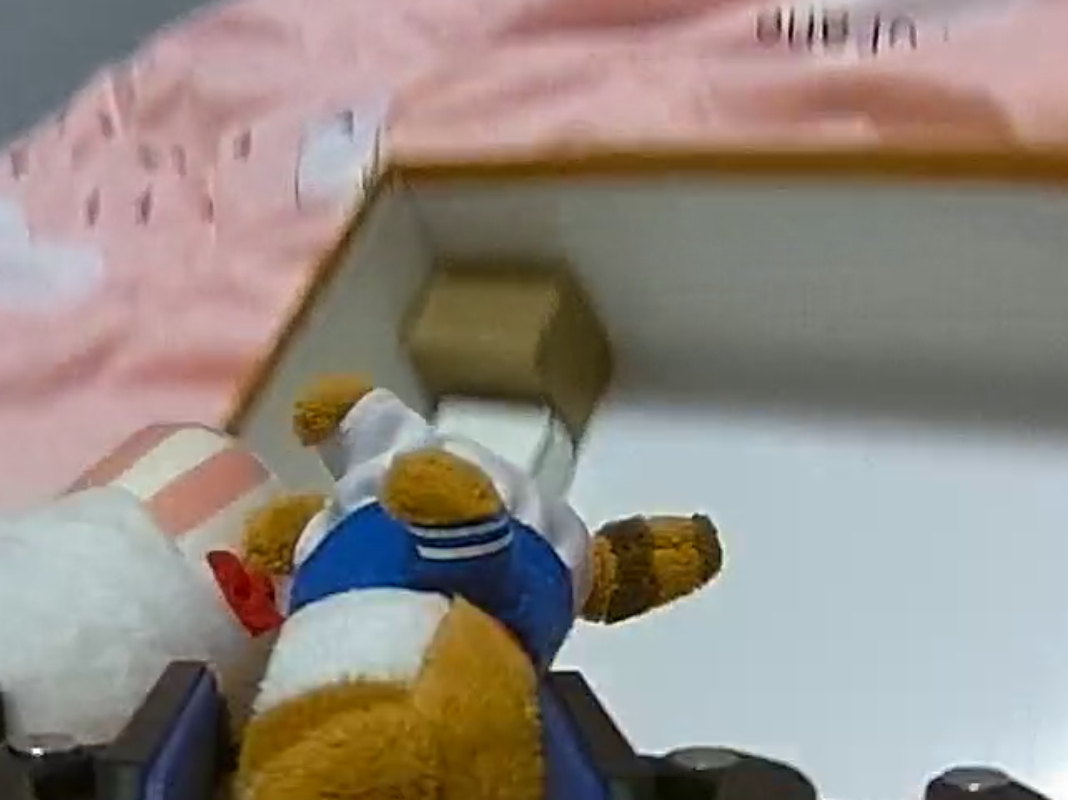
open gripper how much for the small cardboard block? Roughly is fine.
=> approximately 55 mm
between the small cardboard block and the blue sailor outfit which is further from camera
=> the small cardboard block
Looking at this picture, how long is the small cardboard block? Roughly is fine.
=> approximately 83 mm
